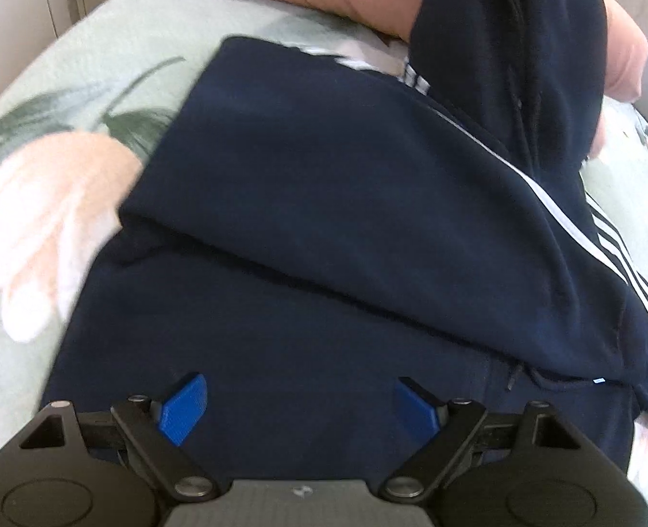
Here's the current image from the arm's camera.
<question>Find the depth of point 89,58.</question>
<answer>23.0 cm.</answer>
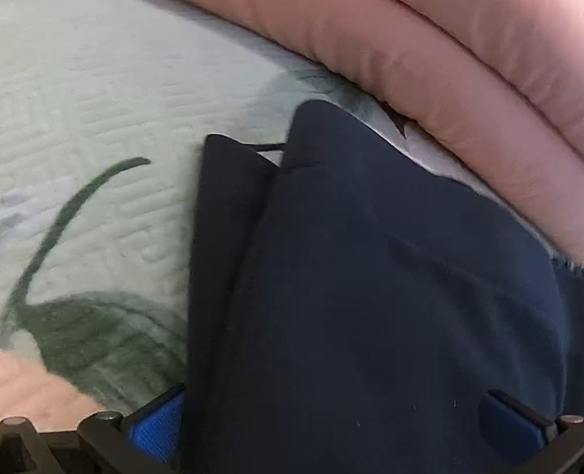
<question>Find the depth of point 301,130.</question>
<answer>19.9 cm.</answer>
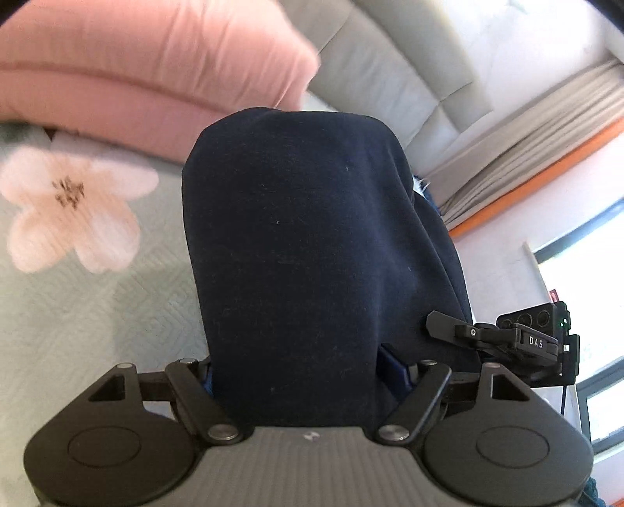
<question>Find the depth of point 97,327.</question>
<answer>18.9 cm.</answer>
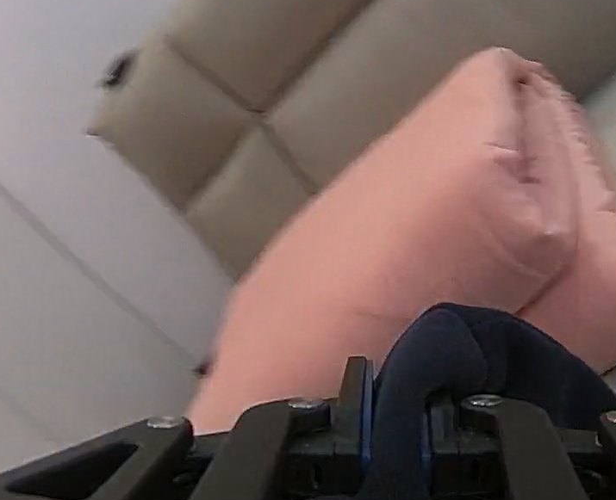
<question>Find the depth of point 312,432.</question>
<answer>9.8 cm.</answer>
